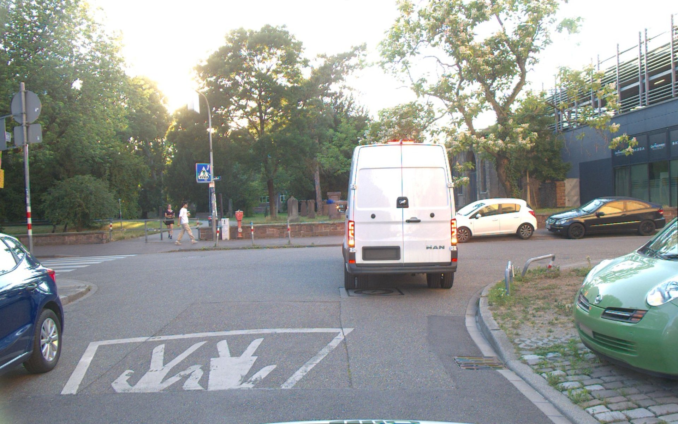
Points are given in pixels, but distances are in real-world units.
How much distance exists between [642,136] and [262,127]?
27.4m

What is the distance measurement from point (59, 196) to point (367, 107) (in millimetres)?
45515

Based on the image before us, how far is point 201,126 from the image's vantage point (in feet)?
135

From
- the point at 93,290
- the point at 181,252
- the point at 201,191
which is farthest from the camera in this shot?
the point at 201,191

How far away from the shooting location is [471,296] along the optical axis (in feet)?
31.9

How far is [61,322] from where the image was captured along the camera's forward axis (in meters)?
5.99

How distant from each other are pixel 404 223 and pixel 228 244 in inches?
618

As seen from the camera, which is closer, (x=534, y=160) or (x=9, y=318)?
(x=9, y=318)

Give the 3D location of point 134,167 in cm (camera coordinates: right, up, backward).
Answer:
(-1417, 265, -3842)

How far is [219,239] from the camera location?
2621cm

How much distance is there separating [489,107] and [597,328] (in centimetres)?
2158

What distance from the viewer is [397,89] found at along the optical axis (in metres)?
25.1

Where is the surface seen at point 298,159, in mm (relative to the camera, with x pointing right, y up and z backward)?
(-3408, 3421, -42092)

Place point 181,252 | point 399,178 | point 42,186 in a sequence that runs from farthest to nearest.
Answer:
point 42,186 > point 181,252 > point 399,178

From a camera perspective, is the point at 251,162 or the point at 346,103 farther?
the point at 346,103

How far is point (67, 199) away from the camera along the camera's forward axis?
26870 mm

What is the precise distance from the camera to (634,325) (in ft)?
15.6

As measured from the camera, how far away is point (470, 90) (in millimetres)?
26735

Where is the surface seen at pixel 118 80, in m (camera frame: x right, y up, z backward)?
(-13.19, 7.10, -33.27)

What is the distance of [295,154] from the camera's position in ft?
137

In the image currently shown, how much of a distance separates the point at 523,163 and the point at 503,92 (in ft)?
24.5

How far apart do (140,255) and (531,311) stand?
17.1 meters

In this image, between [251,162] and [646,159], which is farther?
[251,162]
